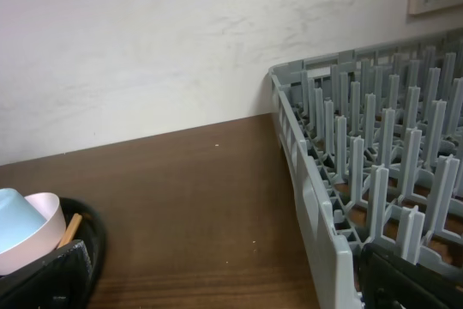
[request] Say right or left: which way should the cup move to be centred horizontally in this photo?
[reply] Right.
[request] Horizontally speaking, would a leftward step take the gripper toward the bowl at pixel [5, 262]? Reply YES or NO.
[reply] YES.
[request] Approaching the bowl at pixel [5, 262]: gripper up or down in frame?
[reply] Down.
